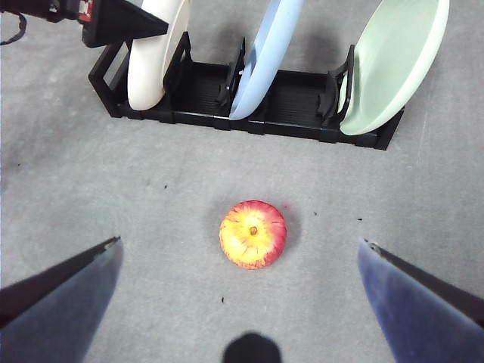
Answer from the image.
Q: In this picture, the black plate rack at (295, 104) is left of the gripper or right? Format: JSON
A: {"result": "right"}
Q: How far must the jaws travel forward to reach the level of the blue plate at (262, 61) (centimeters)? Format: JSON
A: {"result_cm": 24.9}
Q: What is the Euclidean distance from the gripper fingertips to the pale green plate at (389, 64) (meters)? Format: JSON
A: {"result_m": 0.390}
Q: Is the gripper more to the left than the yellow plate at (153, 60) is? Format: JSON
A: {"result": false}
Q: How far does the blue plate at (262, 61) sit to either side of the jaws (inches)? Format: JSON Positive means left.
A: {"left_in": -0.6}
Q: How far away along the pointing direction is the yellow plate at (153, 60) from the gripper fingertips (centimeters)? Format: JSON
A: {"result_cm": 29.2}
